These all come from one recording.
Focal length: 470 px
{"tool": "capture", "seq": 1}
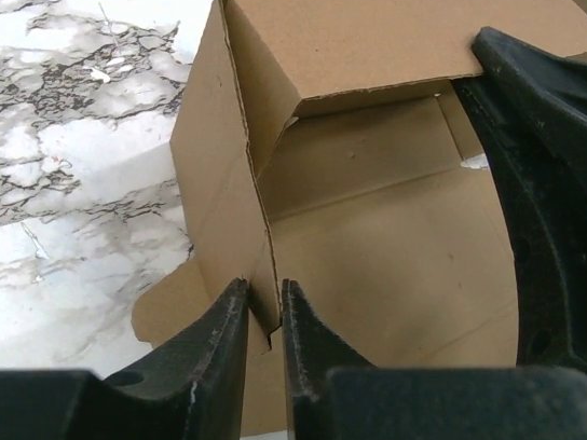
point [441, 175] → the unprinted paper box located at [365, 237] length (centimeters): 7.7
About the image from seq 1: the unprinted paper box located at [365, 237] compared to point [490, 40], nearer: point [490, 40]
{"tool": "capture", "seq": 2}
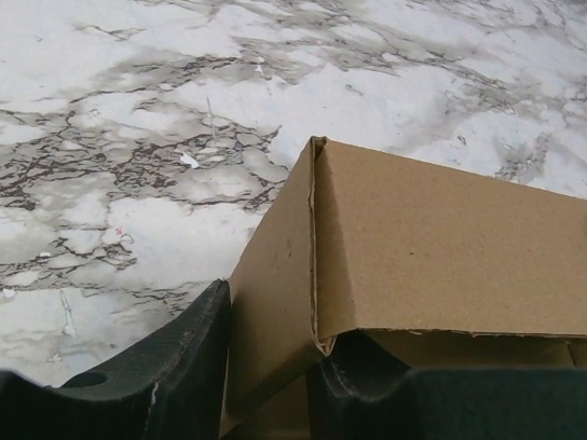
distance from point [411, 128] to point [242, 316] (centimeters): 20.2
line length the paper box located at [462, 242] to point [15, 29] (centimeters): 22.1
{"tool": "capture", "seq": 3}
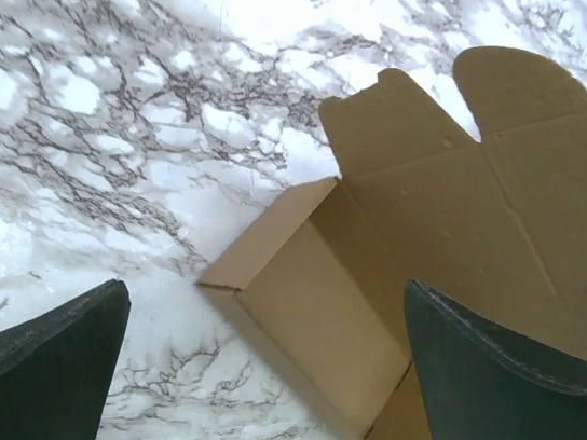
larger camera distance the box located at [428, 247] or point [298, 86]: point [298, 86]
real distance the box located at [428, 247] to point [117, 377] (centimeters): 18.9
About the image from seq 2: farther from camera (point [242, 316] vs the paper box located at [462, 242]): point [242, 316]
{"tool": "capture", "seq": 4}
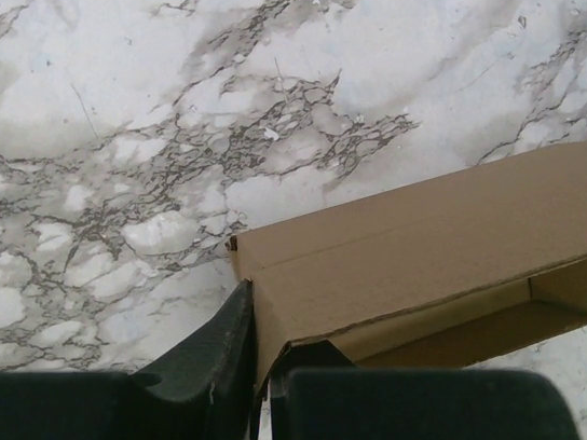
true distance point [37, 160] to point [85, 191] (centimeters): 2.9
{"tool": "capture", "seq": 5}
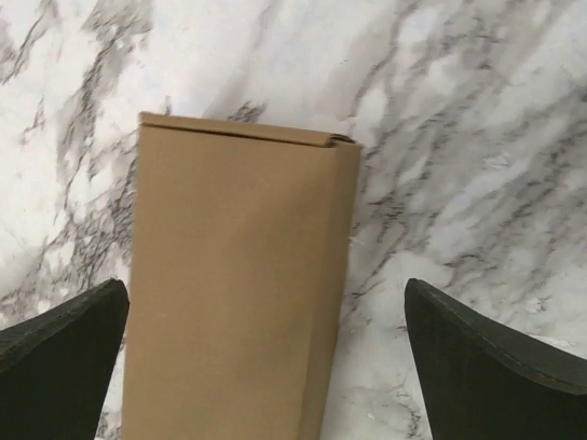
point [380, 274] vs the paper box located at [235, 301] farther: point [380, 274]
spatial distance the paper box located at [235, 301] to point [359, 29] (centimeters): 14.0
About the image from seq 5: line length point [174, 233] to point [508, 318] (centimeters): 15.9
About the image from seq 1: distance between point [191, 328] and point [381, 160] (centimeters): 19.0
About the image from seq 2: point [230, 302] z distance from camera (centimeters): 14.6
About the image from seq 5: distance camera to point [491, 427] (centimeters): 8.8
